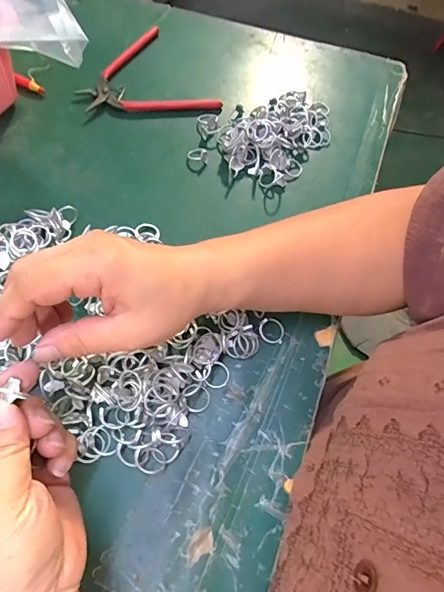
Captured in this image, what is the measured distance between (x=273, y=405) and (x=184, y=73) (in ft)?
1.258

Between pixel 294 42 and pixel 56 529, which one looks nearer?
pixel 56 529

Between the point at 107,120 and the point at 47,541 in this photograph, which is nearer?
the point at 47,541

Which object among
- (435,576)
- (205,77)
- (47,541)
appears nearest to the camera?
(435,576)

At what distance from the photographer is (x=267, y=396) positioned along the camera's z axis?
0.295m

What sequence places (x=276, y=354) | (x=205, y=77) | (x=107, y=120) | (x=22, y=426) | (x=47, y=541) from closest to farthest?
(x=47, y=541)
(x=22, y=426)
(x=276, y=354)
(x=107, y=120)
(x=205, y=77)

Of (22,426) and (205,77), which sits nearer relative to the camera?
(22,426)

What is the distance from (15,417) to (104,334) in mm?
61

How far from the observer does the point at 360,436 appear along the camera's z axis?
21.5 cm

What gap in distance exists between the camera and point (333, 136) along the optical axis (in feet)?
1.319

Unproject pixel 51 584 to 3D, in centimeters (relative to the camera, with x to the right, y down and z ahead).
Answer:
(-8.0, 13.5, 18.8)

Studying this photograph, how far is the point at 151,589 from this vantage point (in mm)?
244

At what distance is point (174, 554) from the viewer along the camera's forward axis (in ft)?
0.828

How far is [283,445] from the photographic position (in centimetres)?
28.1

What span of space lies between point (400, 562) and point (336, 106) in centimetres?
40.4

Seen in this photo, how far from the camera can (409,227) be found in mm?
275

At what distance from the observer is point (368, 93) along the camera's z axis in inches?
17.30

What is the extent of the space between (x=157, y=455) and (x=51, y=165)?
28.5cm

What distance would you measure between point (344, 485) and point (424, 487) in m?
0.040

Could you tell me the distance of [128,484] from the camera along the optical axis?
27.0 cm

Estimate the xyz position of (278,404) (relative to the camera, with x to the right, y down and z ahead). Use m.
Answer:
(0.042, 0.080, 0.294)

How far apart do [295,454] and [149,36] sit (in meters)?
0.459

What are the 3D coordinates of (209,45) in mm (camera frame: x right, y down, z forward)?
(-15, -292, 468)
